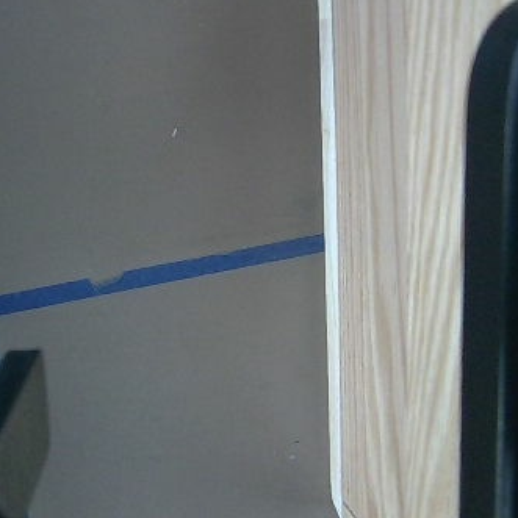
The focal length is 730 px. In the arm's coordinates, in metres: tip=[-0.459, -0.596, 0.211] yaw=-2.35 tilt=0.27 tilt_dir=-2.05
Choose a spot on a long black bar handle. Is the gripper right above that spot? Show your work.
Long black bar handle: pixel (514, 64)
Spot straight below the gripper: (135, 218)
Offset right in the picture ≈ 0.024 m
Offset up in the picture ≈ 0.063 m
Picture right, in the arm's axes = (cos(yaw), sin(yaw)) = (cos(-2.35), sin(-2.35)) = (-0.703, -0.711)
Picture up, in the arm's axes = (-sin(yaw), cos(yaw)) = (0.711, -0.703)
Move = offset right × picture right + offset up × picture up = 0.024 × (-0.703, -0.711) + 0.063 × (0.711, -0.703) = (0.028, -0.061) m
New position = tip + move = (-0.459, -0.596) + (0.028, -0.061) = (-0.431, -0.657) m
Length of the move = √(0.028² + (-0.061)²) = 0.067 m
Lined up (within 0.02 m)? 0.067 ≥ 0.02, so no
